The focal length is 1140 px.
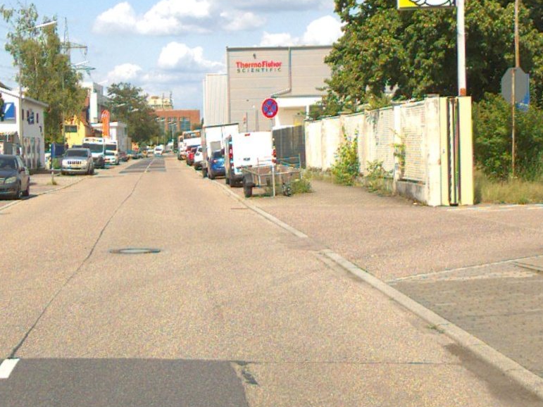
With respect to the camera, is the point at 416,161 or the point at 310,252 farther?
the point at 416,161

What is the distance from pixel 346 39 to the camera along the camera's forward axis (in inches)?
2235

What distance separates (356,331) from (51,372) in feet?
9.78

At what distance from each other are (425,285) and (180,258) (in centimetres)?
452

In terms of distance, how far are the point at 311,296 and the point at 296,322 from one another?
175 centimetres

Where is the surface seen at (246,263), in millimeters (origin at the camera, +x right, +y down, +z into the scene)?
(-339, 773, 15414)

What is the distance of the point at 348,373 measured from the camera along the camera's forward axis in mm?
8042

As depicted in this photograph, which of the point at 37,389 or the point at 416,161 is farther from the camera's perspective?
the point at 416,161

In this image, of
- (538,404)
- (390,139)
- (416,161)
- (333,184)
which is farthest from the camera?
(333,184)

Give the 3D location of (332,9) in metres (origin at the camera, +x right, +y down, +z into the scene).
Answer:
(3.07, -9.36, 57.66)

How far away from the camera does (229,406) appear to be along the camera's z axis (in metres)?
6.94

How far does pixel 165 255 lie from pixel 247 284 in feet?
11.9

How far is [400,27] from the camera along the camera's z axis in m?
55.2

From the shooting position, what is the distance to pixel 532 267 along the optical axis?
1394cm

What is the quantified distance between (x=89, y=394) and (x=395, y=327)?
3.70m

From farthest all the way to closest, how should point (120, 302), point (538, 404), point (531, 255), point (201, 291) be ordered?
point (531, 255) → point (201, 291) → point (120, 302) → point (538, 404)

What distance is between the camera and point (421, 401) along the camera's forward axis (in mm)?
7127

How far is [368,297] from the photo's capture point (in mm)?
12015

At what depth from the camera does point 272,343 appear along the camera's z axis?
9.12 metres

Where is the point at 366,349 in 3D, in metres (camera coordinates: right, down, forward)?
(0.73, 1.08, 8.95)

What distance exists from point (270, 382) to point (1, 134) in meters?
63.6

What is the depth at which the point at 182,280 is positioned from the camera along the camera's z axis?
1352 centimetres

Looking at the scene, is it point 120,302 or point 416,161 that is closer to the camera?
point 120,302
